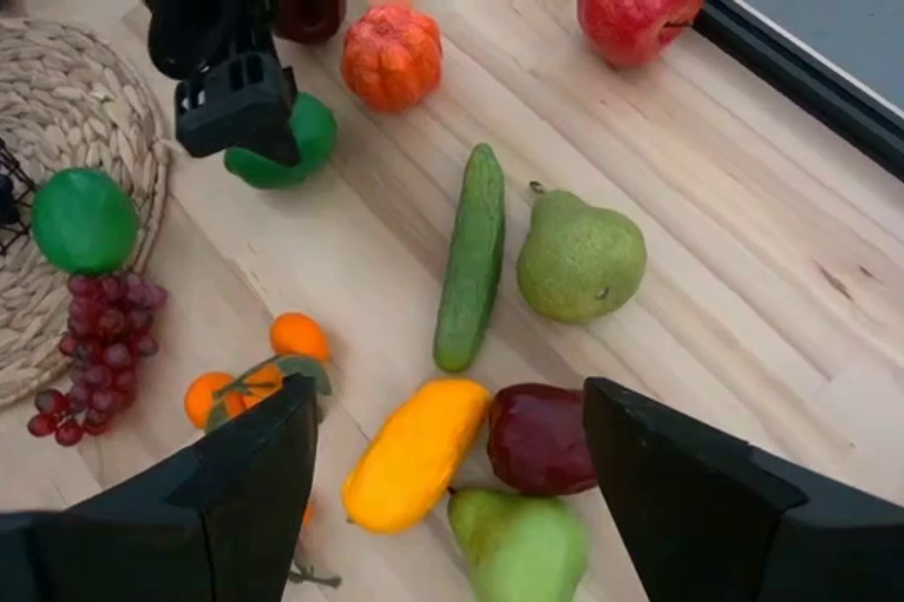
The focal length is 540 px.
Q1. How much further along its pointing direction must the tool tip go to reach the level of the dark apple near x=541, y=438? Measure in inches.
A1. 7 in.

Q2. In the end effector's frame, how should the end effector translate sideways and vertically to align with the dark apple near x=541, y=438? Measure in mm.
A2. Right: 68 mm / down: 126 mm.

